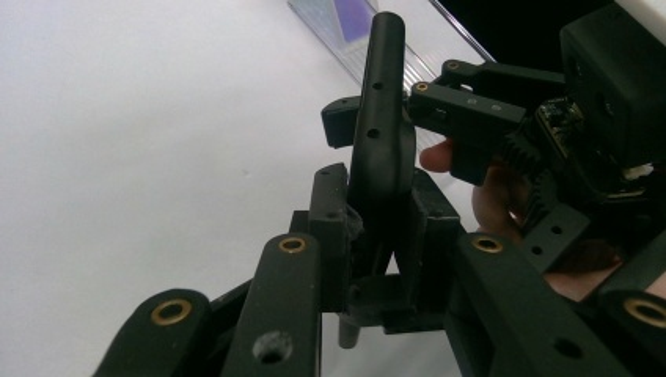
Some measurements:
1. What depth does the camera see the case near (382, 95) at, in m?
0.097
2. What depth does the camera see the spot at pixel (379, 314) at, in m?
0.091
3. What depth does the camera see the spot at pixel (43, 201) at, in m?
0.210
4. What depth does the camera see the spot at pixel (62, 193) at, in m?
0.216
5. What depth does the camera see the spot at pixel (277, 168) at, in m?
0.282
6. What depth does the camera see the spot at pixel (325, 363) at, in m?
0.229
